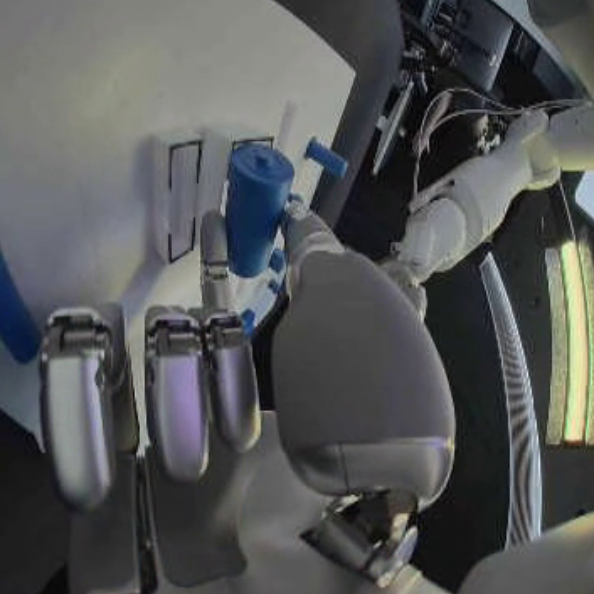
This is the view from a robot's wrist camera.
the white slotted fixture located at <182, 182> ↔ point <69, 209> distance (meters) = 0.053
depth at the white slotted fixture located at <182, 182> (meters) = 0.094
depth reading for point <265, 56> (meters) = 0.107
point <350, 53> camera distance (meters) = 0.206
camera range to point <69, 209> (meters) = 0.056
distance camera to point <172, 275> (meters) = 0.139
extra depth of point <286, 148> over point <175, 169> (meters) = 0.102
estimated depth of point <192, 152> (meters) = 0.089
